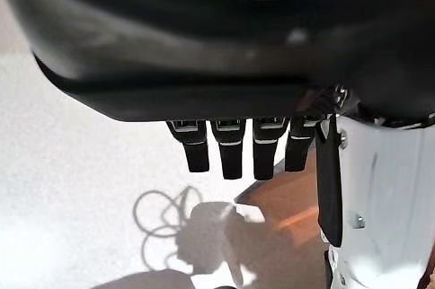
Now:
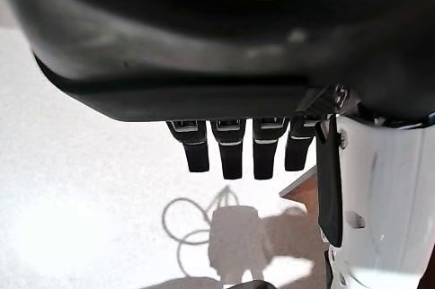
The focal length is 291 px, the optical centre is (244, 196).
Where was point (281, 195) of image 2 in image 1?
[236, 201]
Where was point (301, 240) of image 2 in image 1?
[259, 241]
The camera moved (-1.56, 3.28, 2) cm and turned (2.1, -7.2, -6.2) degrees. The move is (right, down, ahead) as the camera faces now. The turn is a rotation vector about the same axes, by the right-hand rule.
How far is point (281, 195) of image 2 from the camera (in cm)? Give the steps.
Match in image 1: (236, 201)
Lens distortion: small
With the camera's turn undone = (236, 201) rotated by (-2.1, 7.2, 6.2) degrees = (272, 213)
Shift in y = 213 - 195 = 18 px
Pixels from centre = 213 - 196 = 17 px
Depth = (focal length * move down - pixels from centre * move ahead) / shift = (291 * 3.28 - 17 * 2) / 18 = (954.48 - 34) / 18 = 920.48 / 18 = 51.1 cm
